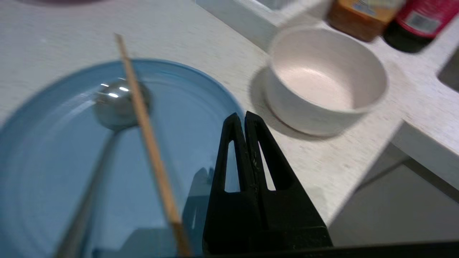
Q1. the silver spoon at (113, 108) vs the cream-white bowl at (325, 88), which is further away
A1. The cream-white bowl.

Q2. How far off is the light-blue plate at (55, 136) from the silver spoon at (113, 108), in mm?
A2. 55mm.

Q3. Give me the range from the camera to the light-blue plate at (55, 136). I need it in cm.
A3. 20cm.

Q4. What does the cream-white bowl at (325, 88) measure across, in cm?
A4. 10cm.

